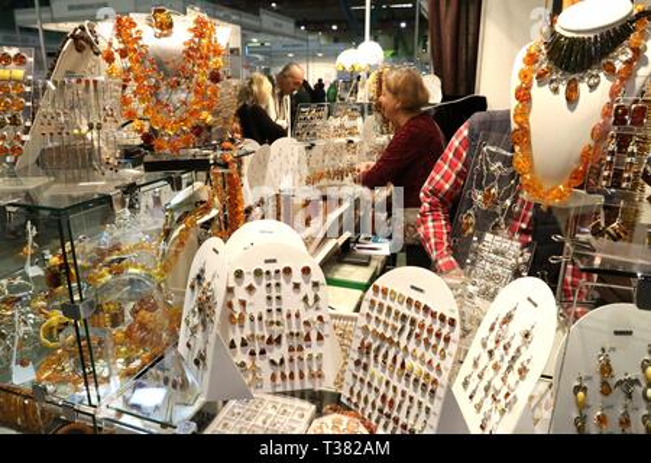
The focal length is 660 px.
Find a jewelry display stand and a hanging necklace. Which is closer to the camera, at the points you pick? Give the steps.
Jewelry display stand: pixel (402, 352), depth ≈ 108.7 cm
Hanging necklace: pixel (162, 90), depth ≈ 139.8 cm
Depths: 108.7 < 139.8
Closer: jewelry display stand
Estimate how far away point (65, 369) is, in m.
1.255
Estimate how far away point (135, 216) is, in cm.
132.7
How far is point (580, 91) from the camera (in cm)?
106.7
